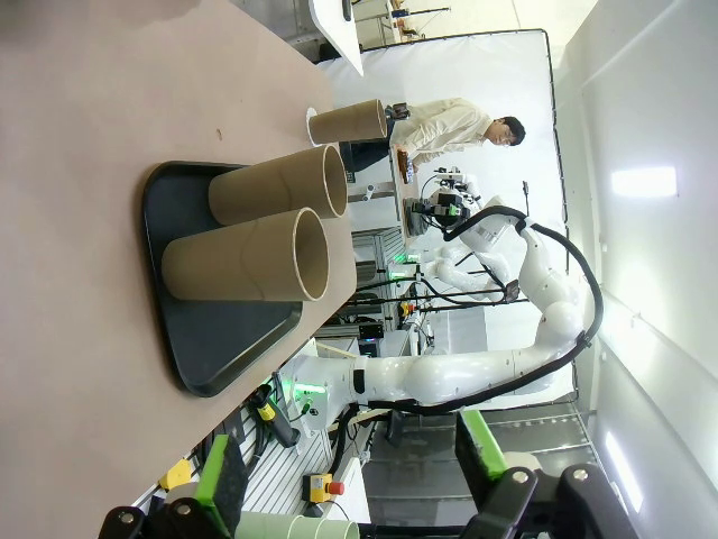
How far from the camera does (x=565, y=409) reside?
4.048m

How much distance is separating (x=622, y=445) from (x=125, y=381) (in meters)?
4.010

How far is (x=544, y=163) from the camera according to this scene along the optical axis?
323.8 cm

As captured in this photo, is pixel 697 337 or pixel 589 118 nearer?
pixel 697 337

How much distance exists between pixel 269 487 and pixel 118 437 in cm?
59.4

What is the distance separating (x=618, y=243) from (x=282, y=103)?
3.392 meters

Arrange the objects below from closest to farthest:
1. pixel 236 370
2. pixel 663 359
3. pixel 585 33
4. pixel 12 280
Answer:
pixel 12 280
pixel 236 370
pixel 663 359
pixel 585 33

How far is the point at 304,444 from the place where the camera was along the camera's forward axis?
1.001 m

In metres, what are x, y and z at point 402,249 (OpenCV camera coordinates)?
(0.347, -0.196, 2.782)

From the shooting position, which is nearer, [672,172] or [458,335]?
[672,172]

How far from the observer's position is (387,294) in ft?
8.229

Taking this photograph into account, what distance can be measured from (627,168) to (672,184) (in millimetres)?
723

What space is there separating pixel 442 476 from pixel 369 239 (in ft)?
8.018

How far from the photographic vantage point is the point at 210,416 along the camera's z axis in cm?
45.8

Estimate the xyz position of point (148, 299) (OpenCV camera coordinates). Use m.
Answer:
(-0.203, 0.021, 0.372)

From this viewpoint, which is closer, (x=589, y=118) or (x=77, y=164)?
(x=77, y=164)

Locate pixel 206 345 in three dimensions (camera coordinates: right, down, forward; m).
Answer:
(-0.173, 0.080, 0.461)

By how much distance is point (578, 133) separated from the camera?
3.468 m

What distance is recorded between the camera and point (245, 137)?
1.918 feet

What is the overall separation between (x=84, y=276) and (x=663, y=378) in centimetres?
324.2

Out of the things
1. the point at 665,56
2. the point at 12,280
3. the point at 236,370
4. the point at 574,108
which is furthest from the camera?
the point at 574,108

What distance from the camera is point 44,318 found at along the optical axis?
0.815ft

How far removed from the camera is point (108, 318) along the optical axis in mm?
317
